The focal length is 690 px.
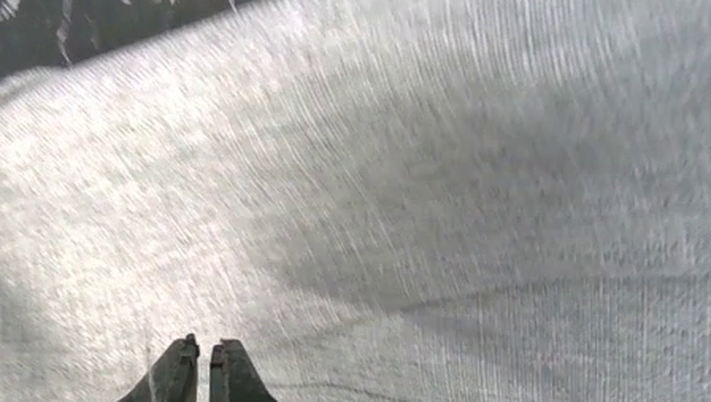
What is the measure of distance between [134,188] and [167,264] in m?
0.025

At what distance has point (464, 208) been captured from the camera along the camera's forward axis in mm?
157

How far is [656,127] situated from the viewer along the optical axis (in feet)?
0.440

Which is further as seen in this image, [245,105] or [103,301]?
[103,301]

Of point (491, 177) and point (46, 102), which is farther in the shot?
point (46, 102)

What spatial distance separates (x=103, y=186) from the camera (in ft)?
0.658

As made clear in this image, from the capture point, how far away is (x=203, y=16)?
17.7 cm

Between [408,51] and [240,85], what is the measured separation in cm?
4.5

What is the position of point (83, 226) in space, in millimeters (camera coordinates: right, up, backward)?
(-85, -7, -206)

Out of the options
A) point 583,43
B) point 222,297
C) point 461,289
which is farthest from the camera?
point 222,297

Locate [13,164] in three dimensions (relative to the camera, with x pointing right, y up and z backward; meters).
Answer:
(-0.110, 0.013, -0.209)

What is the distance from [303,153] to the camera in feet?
0.552

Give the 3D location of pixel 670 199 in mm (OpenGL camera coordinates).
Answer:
(57, 0, -139)

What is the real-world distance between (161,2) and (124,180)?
0.168ft

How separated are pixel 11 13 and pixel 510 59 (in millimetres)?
164

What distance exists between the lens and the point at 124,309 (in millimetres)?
208

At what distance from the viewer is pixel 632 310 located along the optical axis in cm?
15.2

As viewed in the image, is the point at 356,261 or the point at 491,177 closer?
the point at 491,177

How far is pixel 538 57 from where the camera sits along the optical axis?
13.7cm

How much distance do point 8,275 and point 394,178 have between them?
14.2 cm

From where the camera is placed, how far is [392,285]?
17.6cm

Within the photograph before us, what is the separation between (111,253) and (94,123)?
4.0cm

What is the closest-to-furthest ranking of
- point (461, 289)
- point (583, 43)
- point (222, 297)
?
point (583, 43) < point (461, 289) < point (222, 297)
